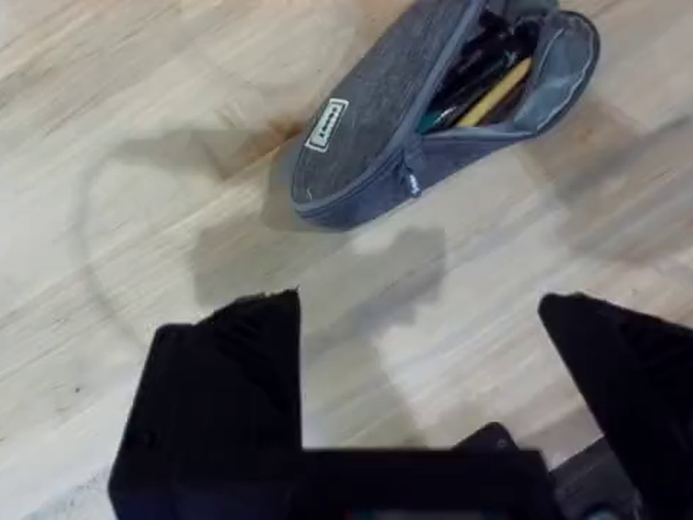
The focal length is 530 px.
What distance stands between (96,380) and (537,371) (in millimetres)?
360

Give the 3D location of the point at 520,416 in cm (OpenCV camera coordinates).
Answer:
(14.8, 13.4, 46.3)

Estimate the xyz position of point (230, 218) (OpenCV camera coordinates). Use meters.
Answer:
(-0.088, -0.031, 0.392)

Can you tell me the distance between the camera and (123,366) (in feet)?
1.274

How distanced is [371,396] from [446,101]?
23.5cm

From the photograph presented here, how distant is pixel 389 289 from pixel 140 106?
233mm

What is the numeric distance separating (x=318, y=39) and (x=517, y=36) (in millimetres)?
144

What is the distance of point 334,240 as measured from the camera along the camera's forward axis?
411 millimetres

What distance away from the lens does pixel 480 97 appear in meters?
0.391

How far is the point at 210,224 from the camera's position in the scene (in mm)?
389

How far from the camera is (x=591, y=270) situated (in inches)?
18.09

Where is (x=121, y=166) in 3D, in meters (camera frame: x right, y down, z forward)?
(-0.164, -0.068, 0.372)

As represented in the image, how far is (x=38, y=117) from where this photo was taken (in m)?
0.356

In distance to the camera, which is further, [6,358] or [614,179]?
[614,179]

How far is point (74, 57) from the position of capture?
35.6 cm

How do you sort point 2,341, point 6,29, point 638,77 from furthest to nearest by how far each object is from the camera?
point 638,77
point 2,341
point 6,29

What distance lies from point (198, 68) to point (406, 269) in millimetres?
219

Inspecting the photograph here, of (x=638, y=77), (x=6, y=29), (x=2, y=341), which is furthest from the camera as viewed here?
(x=638, y=77)

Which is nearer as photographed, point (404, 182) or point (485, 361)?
point (404, 182)

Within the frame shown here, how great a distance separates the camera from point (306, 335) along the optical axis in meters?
0.415

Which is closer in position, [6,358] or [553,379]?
[6,358]

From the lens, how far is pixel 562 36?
0.382 metres

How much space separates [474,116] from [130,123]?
0.249 m
